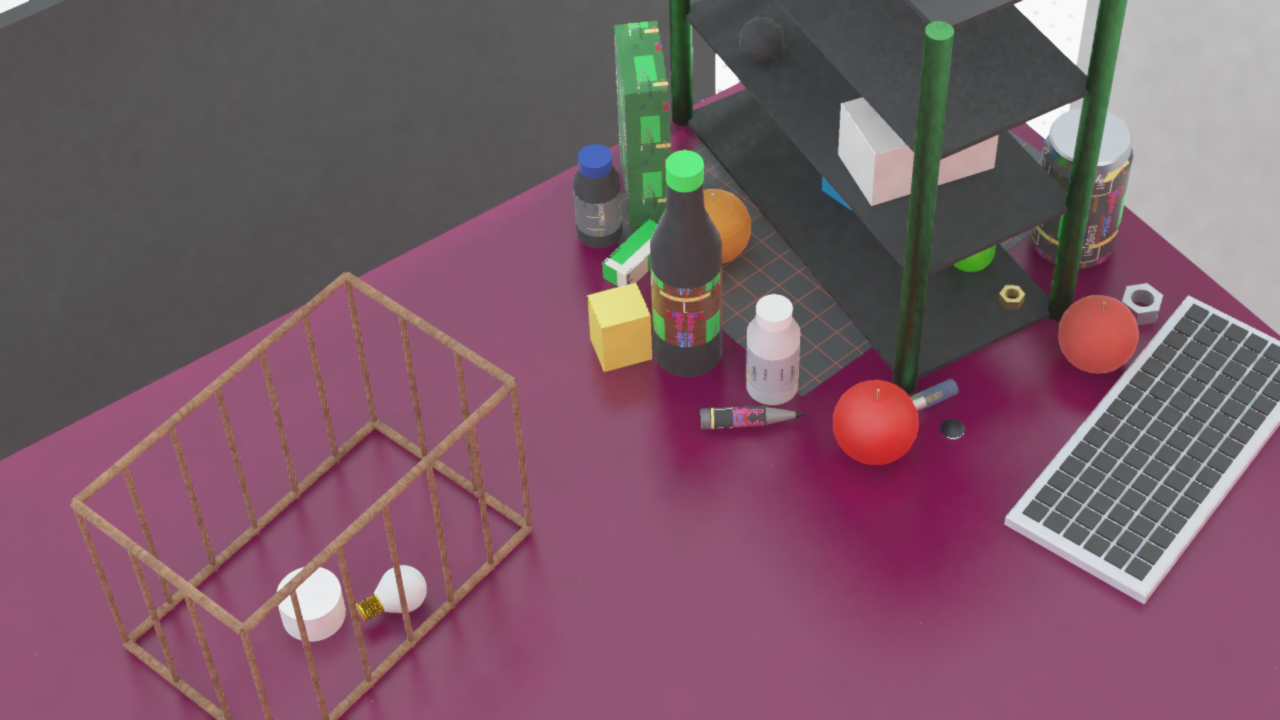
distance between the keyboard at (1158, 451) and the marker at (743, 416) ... 0.35 meters.
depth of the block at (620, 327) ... 1.91 meters.
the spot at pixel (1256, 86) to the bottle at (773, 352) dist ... 0.74 meters.
